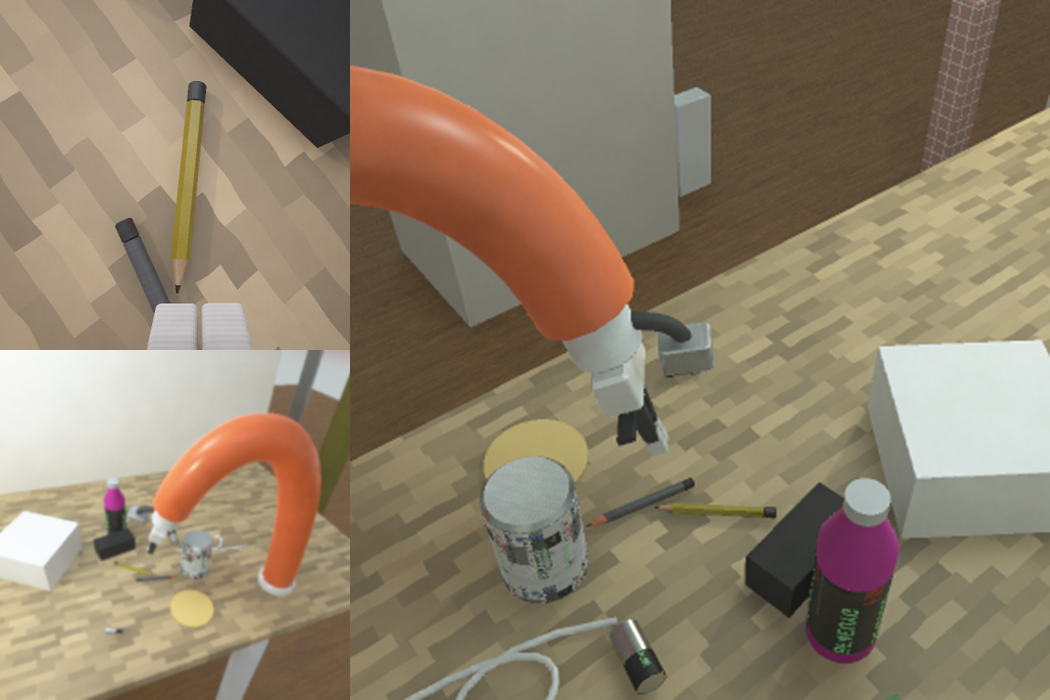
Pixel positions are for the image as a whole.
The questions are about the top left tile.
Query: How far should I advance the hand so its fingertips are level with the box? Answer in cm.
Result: 8.3
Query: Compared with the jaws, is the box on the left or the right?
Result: right
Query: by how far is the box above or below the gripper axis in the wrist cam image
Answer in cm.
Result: up by 7.7
